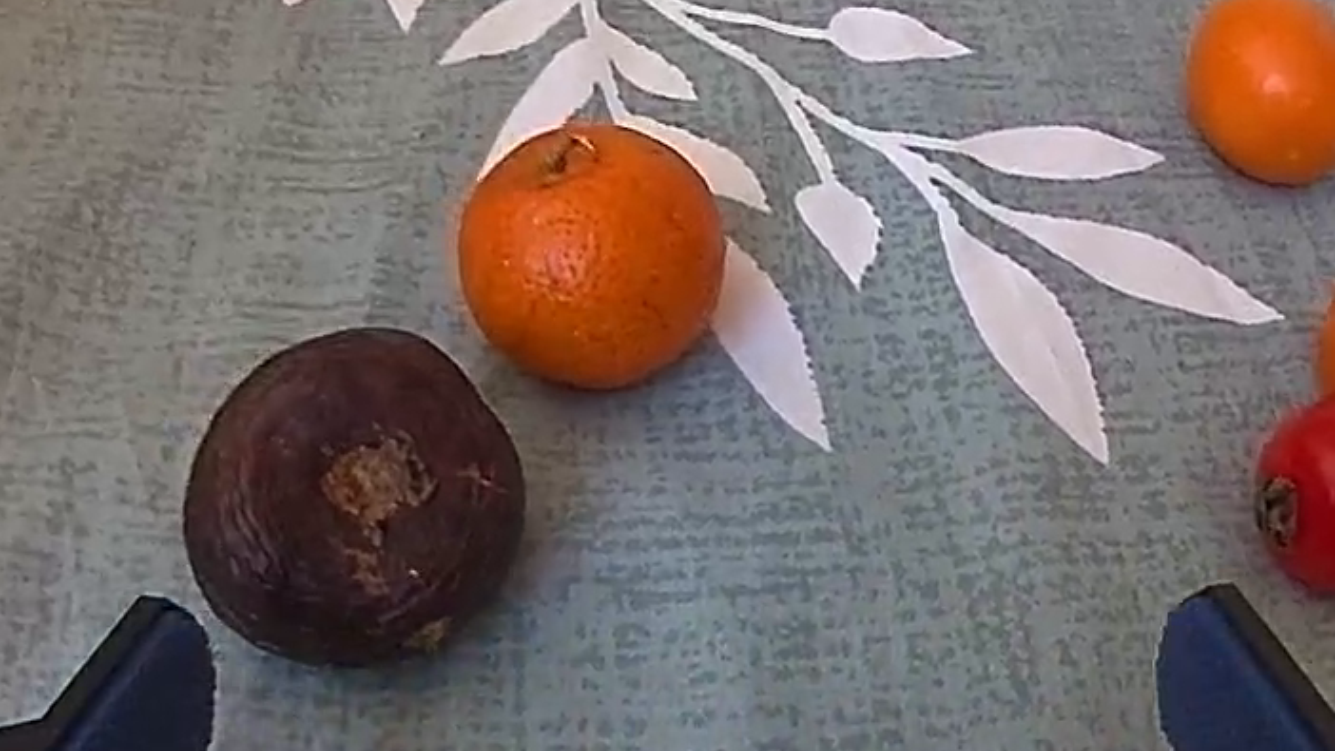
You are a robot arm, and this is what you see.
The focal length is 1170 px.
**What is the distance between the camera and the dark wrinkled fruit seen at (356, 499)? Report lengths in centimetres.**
About 12.9 centimetres

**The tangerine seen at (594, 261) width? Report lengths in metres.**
About 0.038 metres

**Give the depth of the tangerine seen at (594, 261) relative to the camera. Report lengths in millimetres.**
About 155 millimetres

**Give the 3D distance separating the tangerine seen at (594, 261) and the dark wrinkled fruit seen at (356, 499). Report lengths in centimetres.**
About 4.6 centimetres

